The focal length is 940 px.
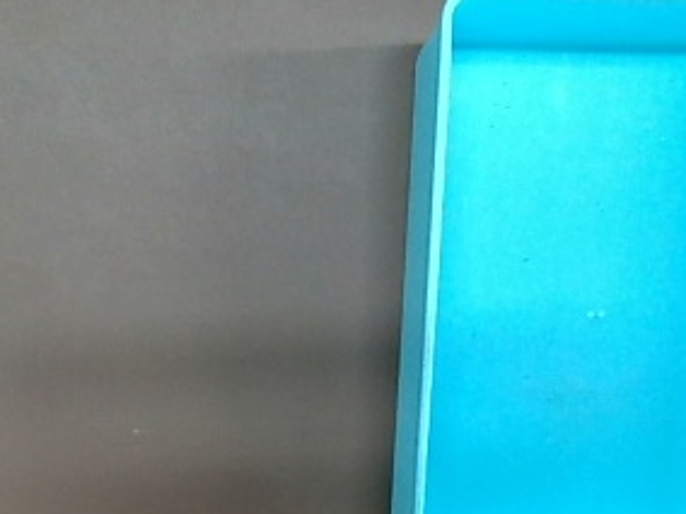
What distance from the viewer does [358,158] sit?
546 millimetres

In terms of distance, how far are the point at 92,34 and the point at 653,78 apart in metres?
0.31

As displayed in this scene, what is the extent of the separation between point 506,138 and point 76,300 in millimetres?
261

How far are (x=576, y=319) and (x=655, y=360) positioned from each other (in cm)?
5.4

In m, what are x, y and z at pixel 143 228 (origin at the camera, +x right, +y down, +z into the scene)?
(-0.114, -0.017, 0.531)

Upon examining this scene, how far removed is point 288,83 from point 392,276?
0.12 m

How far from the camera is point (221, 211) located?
1.762 feet

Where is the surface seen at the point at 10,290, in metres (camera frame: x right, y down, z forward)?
(-0.192, 0.019, 0.522)

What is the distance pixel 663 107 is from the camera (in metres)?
0.57

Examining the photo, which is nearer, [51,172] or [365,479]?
[51,172]

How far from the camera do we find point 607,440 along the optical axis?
0.57m

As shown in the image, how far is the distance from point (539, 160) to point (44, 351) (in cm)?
30.3

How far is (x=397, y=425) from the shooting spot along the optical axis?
0.55 meters

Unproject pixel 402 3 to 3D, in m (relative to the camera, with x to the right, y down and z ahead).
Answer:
(0.030, -0.138, 0.545)

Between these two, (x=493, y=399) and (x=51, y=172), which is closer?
(x=51, y=172)

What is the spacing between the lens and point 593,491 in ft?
1.89

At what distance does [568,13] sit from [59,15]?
0.27 m

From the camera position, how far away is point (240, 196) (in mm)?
538

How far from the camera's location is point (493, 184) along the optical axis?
1.829 ft

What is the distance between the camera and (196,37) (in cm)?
53.0
